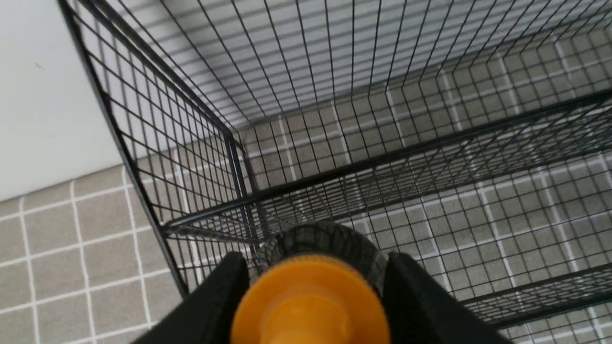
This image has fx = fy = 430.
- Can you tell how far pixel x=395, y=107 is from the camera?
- 36.1 centimeters
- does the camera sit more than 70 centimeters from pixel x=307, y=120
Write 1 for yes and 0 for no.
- 0
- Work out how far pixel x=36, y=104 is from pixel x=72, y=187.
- 14.7 centimeters
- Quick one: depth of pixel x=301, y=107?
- 35.6 centimeters
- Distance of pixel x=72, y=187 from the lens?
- 38.3 centimeters
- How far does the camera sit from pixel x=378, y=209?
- 34.5 centimeters
